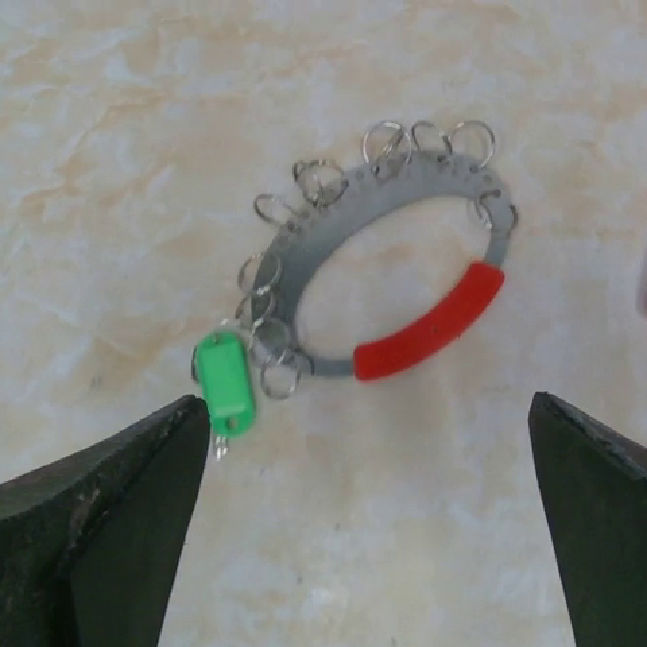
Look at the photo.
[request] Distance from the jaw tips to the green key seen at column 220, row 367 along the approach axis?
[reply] 77 millimetres
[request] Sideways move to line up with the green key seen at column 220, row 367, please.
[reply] left: 71 millimetres
